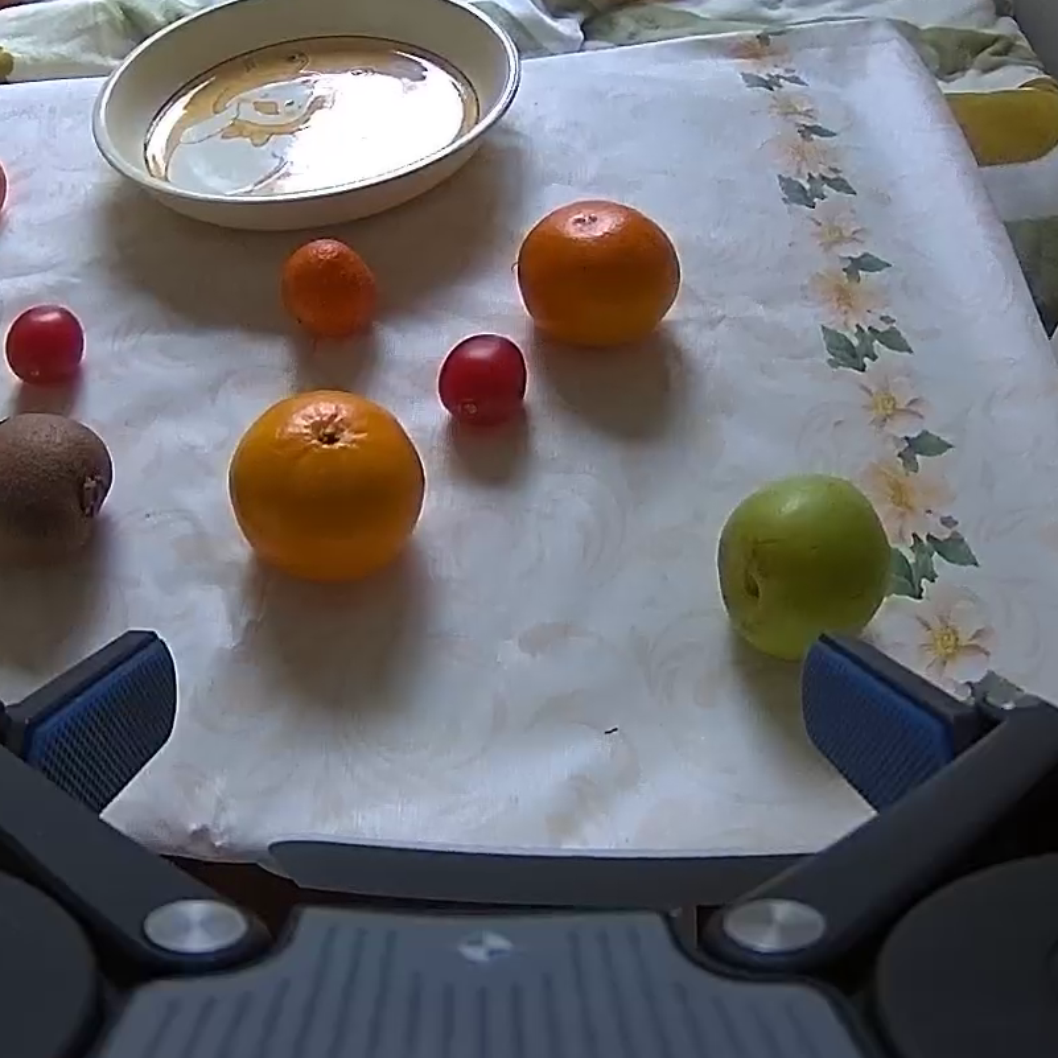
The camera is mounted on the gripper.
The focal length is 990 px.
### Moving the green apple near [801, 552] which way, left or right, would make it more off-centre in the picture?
Right

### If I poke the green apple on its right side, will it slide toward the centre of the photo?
Yes

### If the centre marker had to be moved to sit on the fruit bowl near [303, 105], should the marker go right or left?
Left

